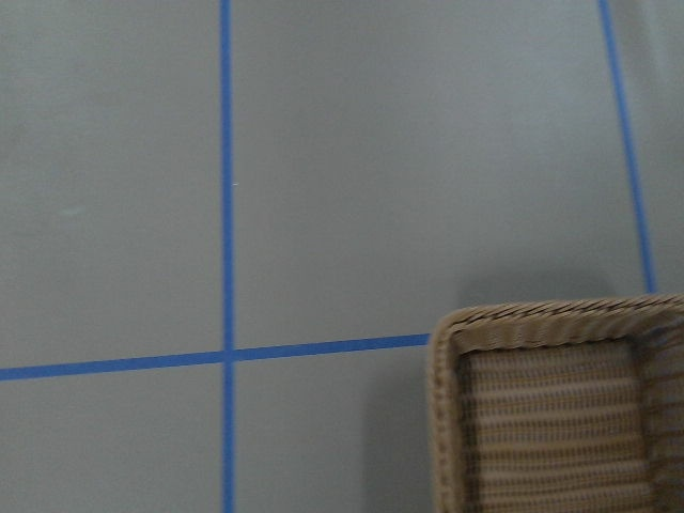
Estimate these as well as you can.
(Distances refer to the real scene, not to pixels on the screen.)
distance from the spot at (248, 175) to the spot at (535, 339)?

approx. 30.9 cm

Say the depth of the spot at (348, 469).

approx. 44.9 cm

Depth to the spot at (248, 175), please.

approx. 48.3 cm

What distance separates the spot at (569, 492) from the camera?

approx. 44.7 cm

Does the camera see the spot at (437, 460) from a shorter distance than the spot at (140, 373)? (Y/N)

Y

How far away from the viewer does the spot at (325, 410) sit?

approx. 45.5 cm

